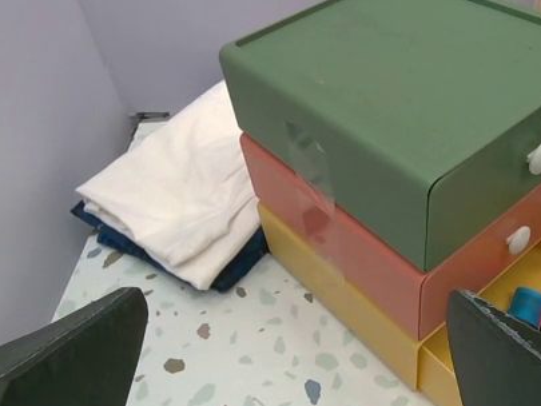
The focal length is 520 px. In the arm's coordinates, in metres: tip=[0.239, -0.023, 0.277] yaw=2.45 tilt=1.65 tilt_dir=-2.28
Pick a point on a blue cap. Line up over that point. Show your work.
Blue cap: pixel (526, 302)
Spot straight below the gripper: below the picture
Error right in the picture ≈ 0.150 m
Error up in the picture ≈ 0.166 m
Picture right, in the arm's axes = (cos(yaw), sin(yaw)) = (cos(2.45), sin(2.45)) = (-0.770, 0.638)
Picture up, in the arm's axes = (-sin(yaw), cos(yaw)) = (-0.638, -0.770)
Move = error right × picture right + error up × picture up = 0.150 × (-0.770, 0.638) + 0.166 × (-0.638, -0.770) = (-0.221, -0.032) m
Goal = tip + move = (0.239, -0.023) + (-0.221, -0.032) = (0.018, -0.055) m
Distance to move = √((-0.221)² + (-0.032)²) = 0.223 m
Lined up to begin with (within 0.02 m)? 0.223 ≥ 0.02, so no
